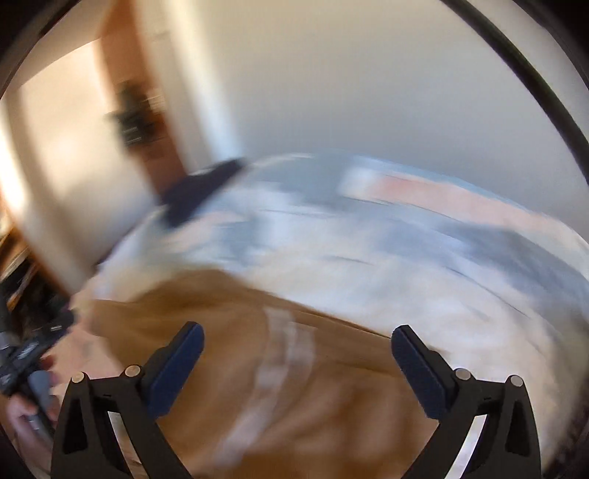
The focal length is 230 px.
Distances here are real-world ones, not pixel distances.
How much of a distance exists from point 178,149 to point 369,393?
4.689 feet

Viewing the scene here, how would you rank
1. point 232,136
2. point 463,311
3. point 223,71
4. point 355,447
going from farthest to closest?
point 232,136 > point 223,71 > point 463,311 > point 355,447

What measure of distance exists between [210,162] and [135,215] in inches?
50.65

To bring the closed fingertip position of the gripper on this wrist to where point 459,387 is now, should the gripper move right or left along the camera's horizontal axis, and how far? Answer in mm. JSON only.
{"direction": "right", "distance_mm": 54}

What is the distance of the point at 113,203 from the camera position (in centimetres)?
154.5

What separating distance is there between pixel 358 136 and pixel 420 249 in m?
0.549

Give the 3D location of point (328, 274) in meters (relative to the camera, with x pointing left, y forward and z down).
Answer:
(-0.049, 0.331, 0.027)

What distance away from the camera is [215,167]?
0.550 m

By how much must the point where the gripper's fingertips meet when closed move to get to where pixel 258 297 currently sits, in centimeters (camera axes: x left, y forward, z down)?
(5.2, 18.5, 2.1)

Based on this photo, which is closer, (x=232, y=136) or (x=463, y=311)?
(x=463, y=311)

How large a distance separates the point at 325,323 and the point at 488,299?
23.6cm

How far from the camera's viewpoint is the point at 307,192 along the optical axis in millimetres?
400

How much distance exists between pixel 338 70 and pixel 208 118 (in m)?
0.634

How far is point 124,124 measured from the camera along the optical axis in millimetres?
1070

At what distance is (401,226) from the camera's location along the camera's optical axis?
0.309 metres

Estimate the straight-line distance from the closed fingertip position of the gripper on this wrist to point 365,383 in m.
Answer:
0.144

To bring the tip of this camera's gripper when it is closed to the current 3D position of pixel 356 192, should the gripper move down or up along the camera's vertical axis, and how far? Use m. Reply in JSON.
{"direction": "up", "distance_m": 0.141}

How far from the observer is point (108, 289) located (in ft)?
1.379

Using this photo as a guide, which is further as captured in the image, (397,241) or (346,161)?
(346,161)

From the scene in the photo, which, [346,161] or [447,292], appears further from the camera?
[346,161]

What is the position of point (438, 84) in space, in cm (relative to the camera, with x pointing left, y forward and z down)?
(-39.9, 40.0, -47.3)

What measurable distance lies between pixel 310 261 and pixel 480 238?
27.0cm

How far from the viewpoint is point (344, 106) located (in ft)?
2.029

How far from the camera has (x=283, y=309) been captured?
295 millimetres

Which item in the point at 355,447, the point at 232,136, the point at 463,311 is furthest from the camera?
the point at 232,136

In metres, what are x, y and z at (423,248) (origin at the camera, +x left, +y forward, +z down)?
(-0.183, 0.289, -0.011)

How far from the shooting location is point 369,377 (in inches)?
8.26
